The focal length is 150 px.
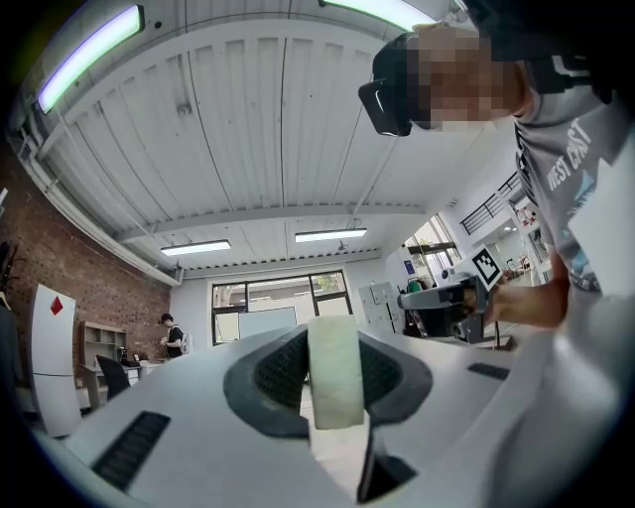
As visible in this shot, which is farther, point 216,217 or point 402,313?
point 402,313

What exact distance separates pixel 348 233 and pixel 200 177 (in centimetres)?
218.8

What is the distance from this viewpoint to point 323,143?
138.5cm

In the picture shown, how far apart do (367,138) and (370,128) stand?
11.9 centimetres

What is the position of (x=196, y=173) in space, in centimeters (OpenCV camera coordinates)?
(-138.3, -90.2, 128.2)

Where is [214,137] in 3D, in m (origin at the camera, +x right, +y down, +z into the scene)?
(-1.002, -1.104, 1.035)

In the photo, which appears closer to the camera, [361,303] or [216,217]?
[216,217]

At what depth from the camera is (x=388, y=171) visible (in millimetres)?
1835

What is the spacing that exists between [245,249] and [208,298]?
5.679 ft

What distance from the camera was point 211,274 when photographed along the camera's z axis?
3.254 metres

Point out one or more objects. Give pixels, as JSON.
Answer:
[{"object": "food", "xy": [335, 373]}]

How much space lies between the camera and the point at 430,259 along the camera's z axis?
205.44 inches

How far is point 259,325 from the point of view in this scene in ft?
9.010

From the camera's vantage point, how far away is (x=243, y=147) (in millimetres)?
1225

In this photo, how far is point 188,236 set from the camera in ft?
6.971

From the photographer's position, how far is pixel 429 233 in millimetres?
5851

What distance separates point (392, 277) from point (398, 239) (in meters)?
1.228
